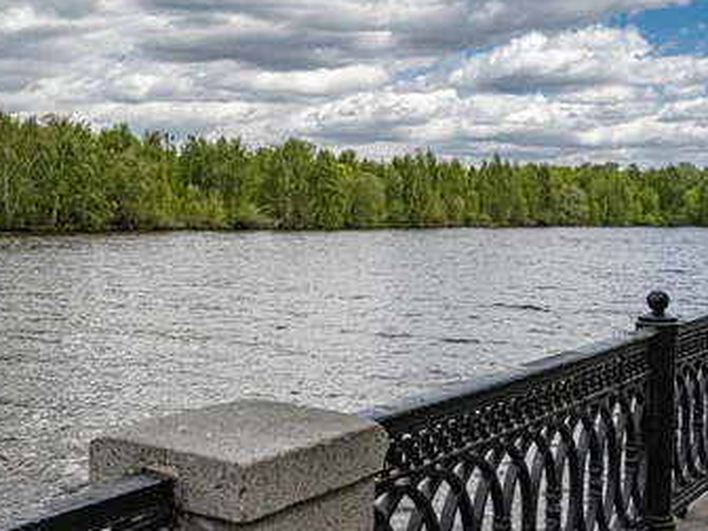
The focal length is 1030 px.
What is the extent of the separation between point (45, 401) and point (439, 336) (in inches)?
560

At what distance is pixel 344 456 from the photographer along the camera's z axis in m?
2.67

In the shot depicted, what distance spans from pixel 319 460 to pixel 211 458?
31cm

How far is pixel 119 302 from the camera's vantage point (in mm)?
40829

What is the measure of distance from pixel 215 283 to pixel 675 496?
46.3 meters

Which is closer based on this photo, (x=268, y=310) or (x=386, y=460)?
(x=386, y=460)

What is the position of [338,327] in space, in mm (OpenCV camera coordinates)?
(-528, 2049, 34088)

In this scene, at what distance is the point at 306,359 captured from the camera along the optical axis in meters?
27.1

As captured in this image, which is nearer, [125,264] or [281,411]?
[281,411]

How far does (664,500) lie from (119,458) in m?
3.89

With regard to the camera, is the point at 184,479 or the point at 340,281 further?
the point at 340,281

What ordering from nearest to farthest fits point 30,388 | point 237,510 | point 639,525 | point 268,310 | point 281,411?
point 237,510 → point 281,411 → point 639,525 → point 30,388 → point 268,310

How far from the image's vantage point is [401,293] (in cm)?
4779

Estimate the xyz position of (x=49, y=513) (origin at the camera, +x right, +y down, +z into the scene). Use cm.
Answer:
(-65, 53, 220)

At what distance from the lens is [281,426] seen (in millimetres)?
2693

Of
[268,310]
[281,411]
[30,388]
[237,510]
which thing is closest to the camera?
[237,510]

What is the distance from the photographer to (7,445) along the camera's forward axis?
17.4 meters

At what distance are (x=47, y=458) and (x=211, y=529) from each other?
49.3 feet

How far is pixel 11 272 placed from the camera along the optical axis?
55241mm

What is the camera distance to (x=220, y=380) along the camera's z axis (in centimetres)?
2383

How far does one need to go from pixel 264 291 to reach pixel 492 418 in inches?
1726

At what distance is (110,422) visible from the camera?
19430mm

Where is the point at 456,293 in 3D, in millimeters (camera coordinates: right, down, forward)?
(4726, 1315, 47932)
